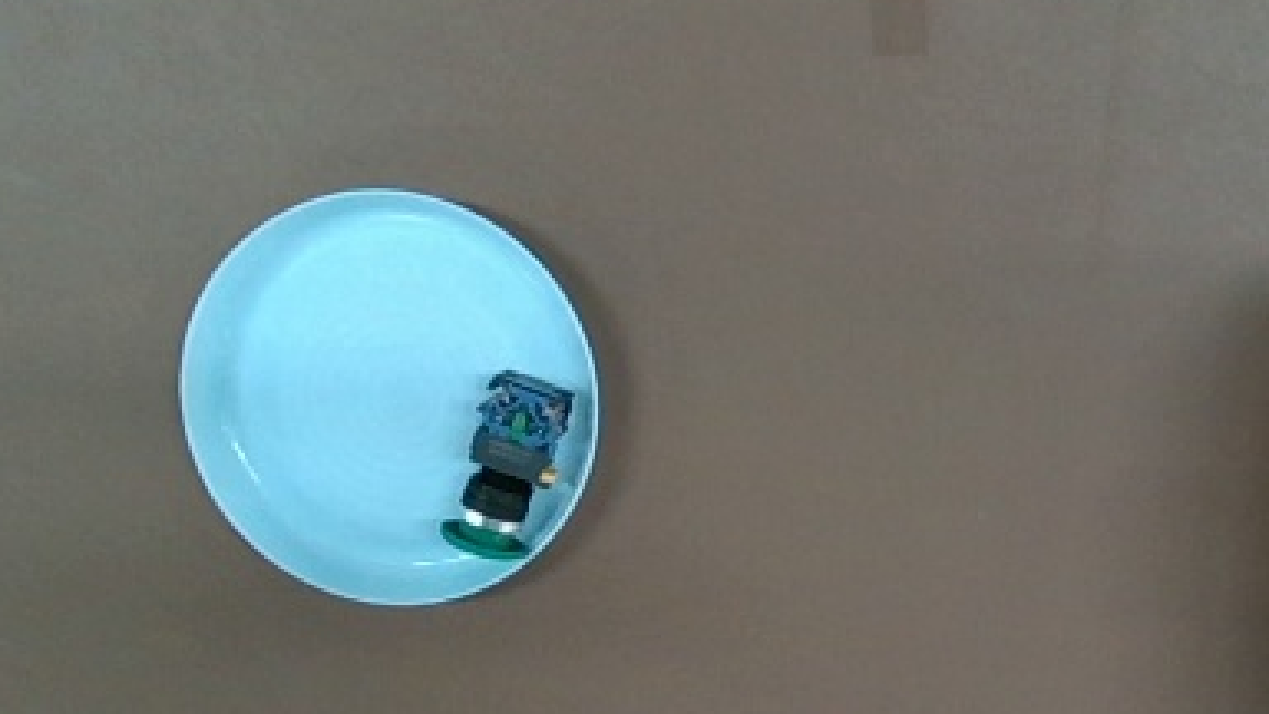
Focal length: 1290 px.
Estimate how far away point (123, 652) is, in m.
0.605
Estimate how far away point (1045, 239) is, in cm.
56.4
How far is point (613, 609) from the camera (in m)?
0.598
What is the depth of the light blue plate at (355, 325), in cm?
57.6
